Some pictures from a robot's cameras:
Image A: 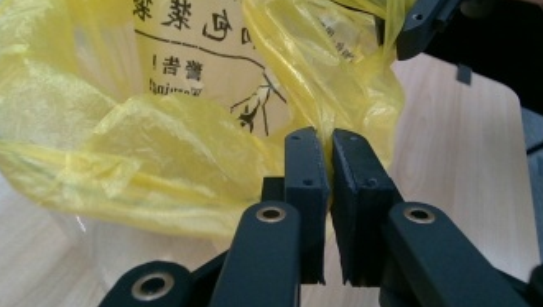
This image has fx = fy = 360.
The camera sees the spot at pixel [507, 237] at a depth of 31.6 cm.
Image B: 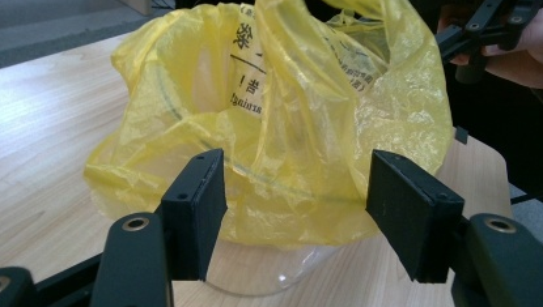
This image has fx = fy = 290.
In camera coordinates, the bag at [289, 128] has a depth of 14.7 cm.
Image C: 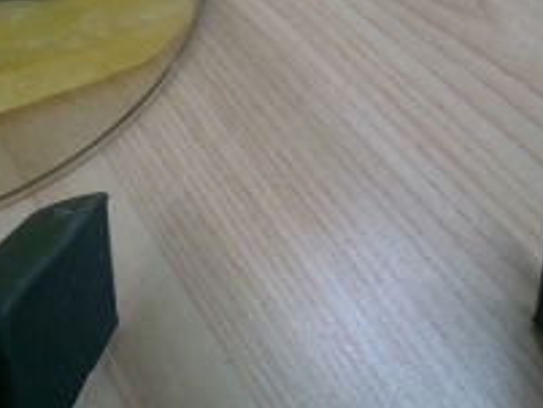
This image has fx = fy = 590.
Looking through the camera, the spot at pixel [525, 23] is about 13.6 cm away.
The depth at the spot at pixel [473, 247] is 11.0 cm.
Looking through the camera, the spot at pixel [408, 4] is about 14.2 cm away.
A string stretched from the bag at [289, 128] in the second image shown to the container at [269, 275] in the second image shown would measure 15.0 cm.
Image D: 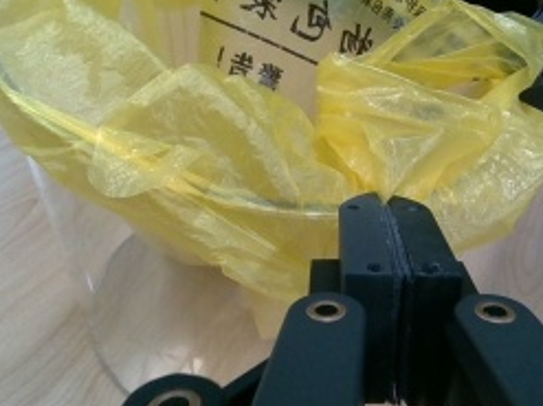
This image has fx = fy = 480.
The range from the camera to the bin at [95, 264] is 27.4 cm.
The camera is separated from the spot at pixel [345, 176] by 14.6 cm.
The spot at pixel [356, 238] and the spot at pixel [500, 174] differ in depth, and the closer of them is the spot at pixel [356, 238].
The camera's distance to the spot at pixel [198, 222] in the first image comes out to 13.1 cm.
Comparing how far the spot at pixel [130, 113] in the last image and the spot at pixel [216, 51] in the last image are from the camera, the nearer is the spot at pixel [130, 113] in the last image.
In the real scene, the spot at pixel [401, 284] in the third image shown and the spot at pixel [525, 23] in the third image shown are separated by 7.4 cm, point to point.
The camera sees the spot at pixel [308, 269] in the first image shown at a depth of 8.0 cm.
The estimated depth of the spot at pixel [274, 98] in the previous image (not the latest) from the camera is 13.0 cm.
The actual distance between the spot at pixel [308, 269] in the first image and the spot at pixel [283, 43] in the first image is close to 9.0 cm.
